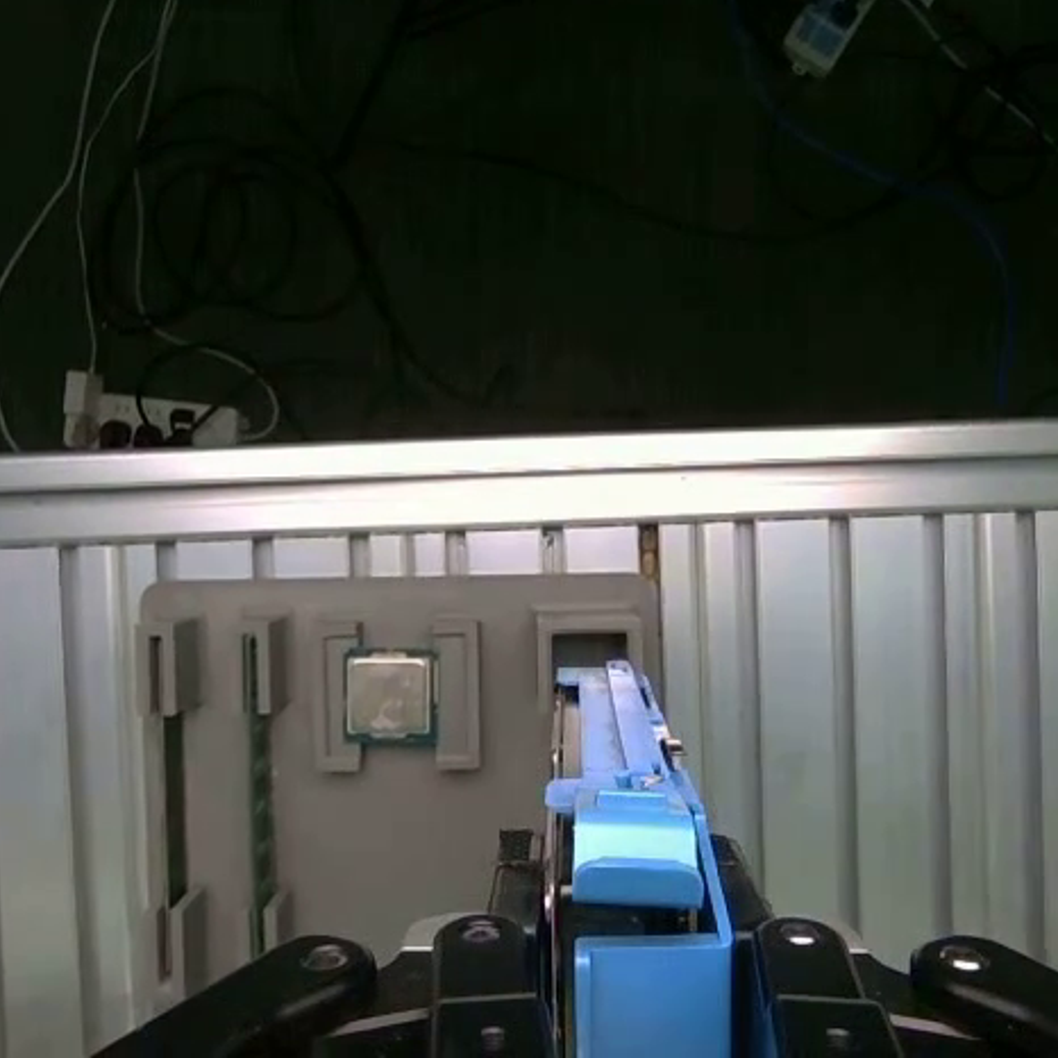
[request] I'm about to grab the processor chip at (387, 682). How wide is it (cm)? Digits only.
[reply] 3.4
